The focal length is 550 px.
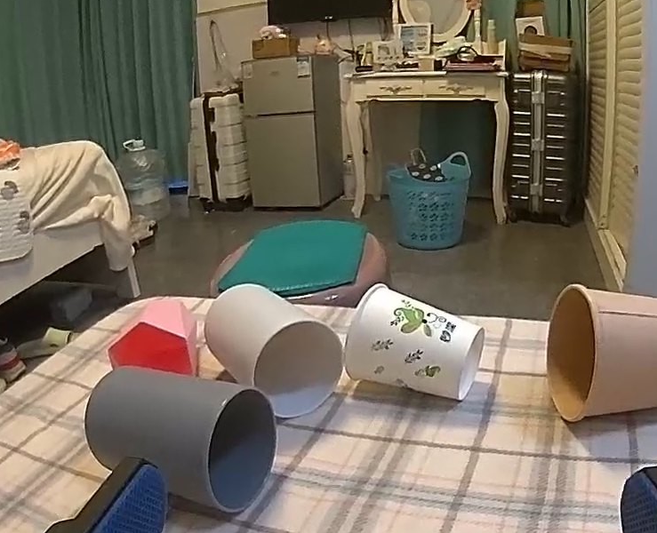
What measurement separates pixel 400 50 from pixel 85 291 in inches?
72.73

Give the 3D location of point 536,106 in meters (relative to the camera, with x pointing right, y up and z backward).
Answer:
(0.883, 0.713, -2.195)

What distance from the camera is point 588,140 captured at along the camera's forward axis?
7.471ft

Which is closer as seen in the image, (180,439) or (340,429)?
(180,439)

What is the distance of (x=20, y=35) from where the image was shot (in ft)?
9.326

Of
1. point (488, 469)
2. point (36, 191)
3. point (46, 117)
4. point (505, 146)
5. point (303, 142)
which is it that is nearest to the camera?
point (488, 469)

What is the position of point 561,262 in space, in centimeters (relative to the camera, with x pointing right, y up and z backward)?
(87.3, 2.4, -193.9)

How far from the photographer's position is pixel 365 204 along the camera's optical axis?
2.837 metres

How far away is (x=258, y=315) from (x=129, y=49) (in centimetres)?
362.5

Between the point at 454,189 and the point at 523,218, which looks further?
the point at 523,218

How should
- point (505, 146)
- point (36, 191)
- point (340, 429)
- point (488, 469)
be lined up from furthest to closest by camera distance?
point (505, 146) → point (36, 191) → point (340, 429) → point (488, 469)

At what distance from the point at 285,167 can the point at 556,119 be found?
1.367 metres

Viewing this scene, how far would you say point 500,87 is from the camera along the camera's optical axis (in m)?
2.240

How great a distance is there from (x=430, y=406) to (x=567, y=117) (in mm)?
2192

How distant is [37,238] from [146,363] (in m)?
1.319

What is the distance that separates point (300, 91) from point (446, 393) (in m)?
2.506

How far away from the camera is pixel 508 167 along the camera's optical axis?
7.777ft

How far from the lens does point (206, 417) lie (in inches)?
10.34

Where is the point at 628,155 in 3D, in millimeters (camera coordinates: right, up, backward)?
(900, 356, -1467)

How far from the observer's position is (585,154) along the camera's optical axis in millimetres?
2310

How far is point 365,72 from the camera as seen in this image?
246.7 cm

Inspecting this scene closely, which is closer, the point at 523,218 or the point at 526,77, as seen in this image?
the point at 526,77

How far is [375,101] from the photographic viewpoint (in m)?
2.486
